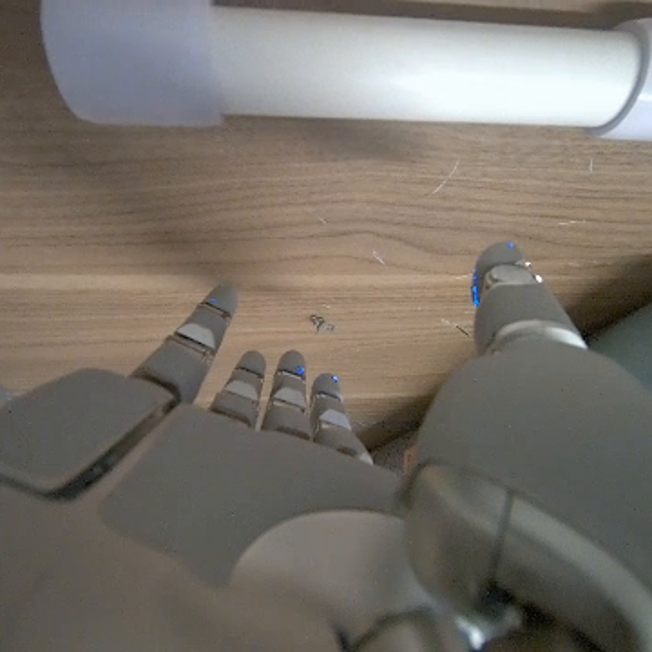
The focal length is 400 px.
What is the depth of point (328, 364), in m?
0.338
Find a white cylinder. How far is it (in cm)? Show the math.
Position in the image: (305, 64)
Edges: (214, 60), (634, 82)
Apparent span = sqrt((634 - 214)^2 + (82 - 60)^2) = 421 px
Real span ≈ 13.4 cm
Depth = focal length * real span / apparent span = 400 * 13.4 / 421 = 12.7 cm
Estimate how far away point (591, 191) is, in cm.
20.4
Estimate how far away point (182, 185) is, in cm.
18.2
